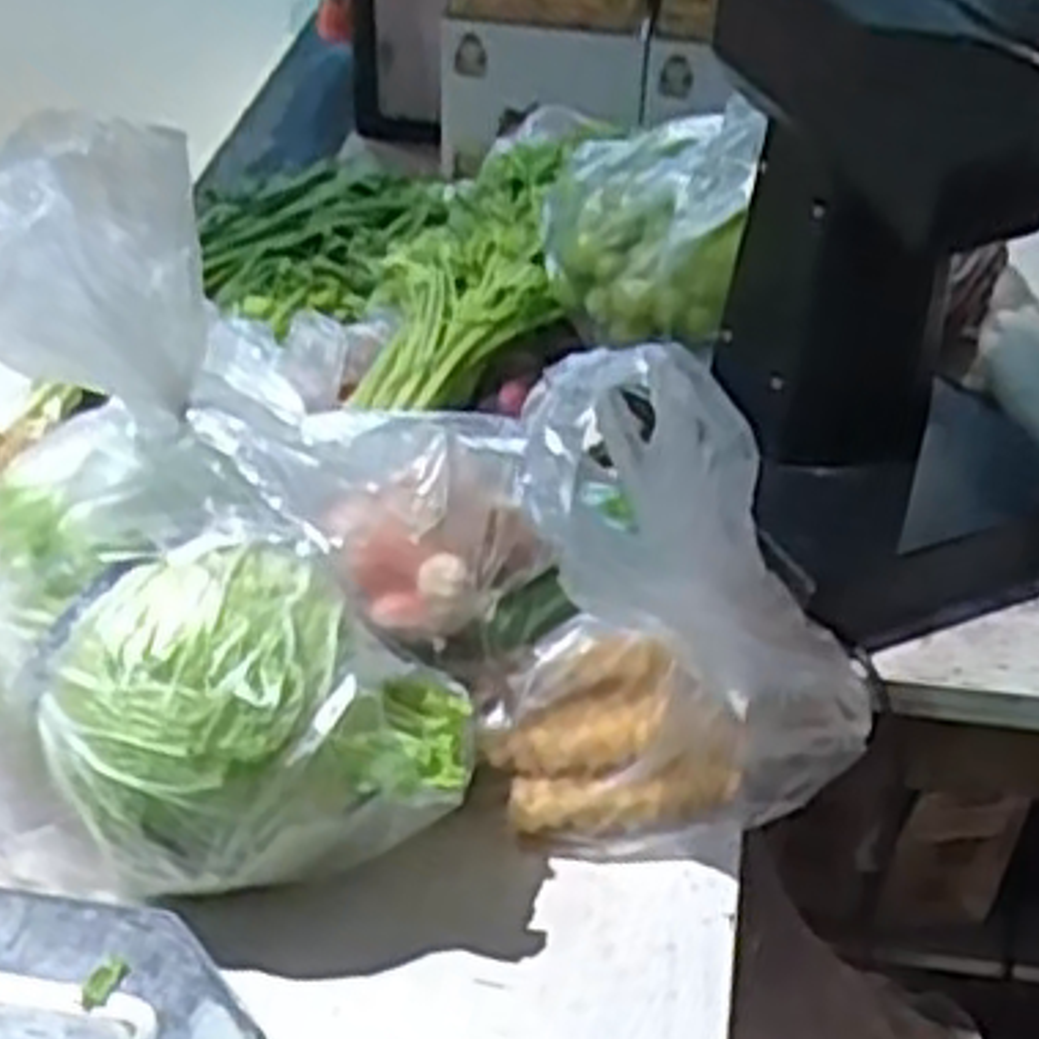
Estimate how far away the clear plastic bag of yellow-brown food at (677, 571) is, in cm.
75.0
